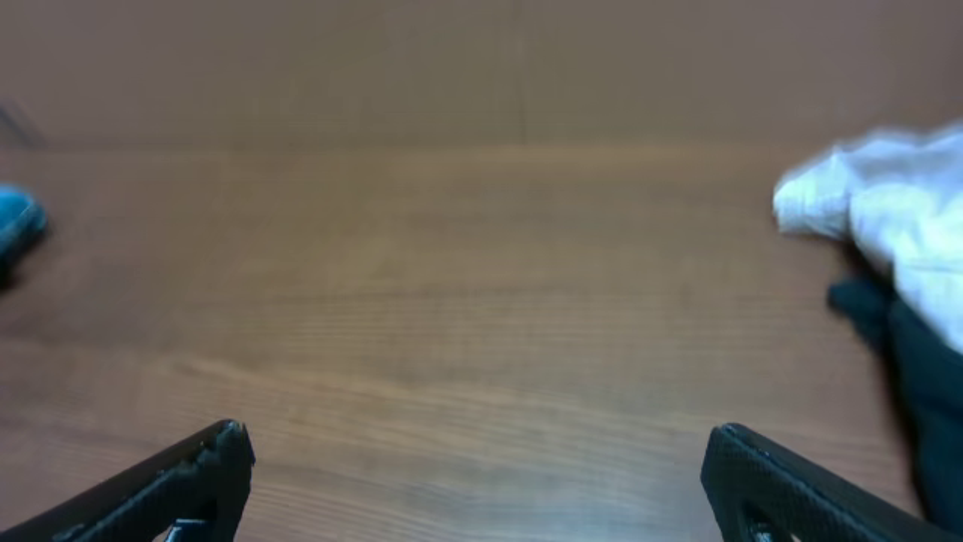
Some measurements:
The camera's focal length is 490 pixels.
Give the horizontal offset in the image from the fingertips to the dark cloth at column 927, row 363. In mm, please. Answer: 253 mm to the right
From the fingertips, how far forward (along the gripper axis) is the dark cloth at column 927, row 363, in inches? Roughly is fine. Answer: about 6 in
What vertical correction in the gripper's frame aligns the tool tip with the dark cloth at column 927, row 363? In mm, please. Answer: 90 mm down
